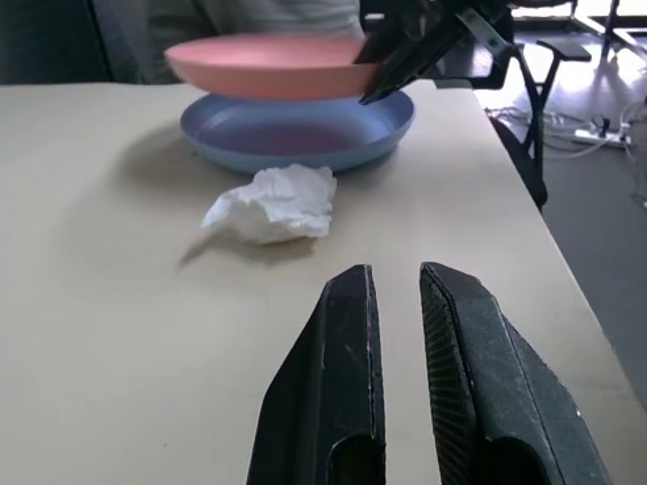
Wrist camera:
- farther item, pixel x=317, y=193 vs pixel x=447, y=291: Pixel x=317, y=193
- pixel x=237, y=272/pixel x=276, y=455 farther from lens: Pixel x=237, y=272
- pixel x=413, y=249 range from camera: 30 cm
